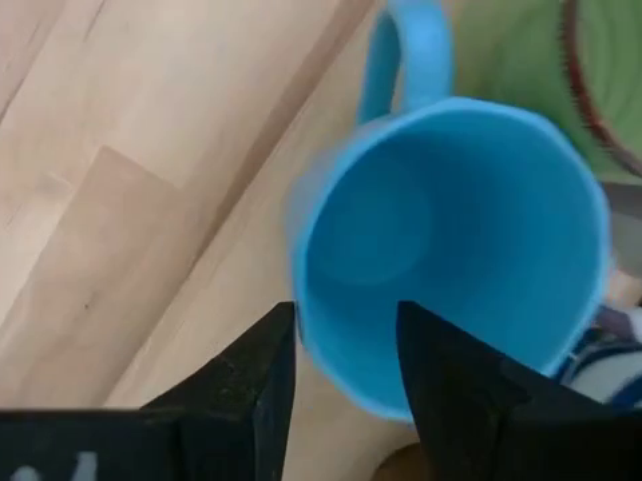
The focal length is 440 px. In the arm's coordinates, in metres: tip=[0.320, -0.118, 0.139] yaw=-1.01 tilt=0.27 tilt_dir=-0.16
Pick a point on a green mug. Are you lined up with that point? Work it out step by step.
Green mug: pixel (575, 62)
Spot straight below the gripper: (294, 248)
Gap right in the picture ≈ 0.050 m
Gap up in the picture ≈ 0.061 m
Picture right, in the arm's axes = (cos(yaw), sin(yaw)) = (cos(-1.01), sin(-1.01)) = (0.532, -0.847)
Picture up, in the arm's axes = (-sin(yaw), cos(yaw)) = (0.847, 0.532)
Move = gap right · picture right + gap up · picture up = 0.050 · (0.532, -0.847) + 0.061 · (0.847, 0.532) = (0.078, -0.010) m
Target = tip + move = (0.320, -0.118) + (0.078, -0.010) = (0.398, -0.128) m
Distance to move = √(0.078² + (-0.010)²) = 0.079 m
Lined up (within 0.02 m)? 0.079 ≥ 0.02, so no
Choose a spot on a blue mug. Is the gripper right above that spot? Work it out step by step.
Blue mug: pixel (407, 187)
Spot straight below the gripper: (294, 248)
Gap right in the picture ≈ 0.049 m
Gap up in the picture ≈ 0.029 m
Picture right, in the arm's axes = (cos(yaw), sin(yaw)) = (cos(-1.01), sin(-1.01)) = (0.532, -0.847)
Picture up, in the arm's axes = (-sin(yaw), cos(yaw)) = (0.847, 0.532)
Move = gap right · picture right + gap up · picture up = 0.049 · (0.532, -0.847) + 0.029 · (0.847, 0.532) = (0.051, -0.026) m
Target = tip + move = (0.320, -0.118) + (0.051, -0.026) = (0.371, -0.144) m
Distance to move = √(0.051² + (-0.026)²) = 0.057 m
Lined up (within 0.02 m)? 0.057 ≥ 0.02, so no
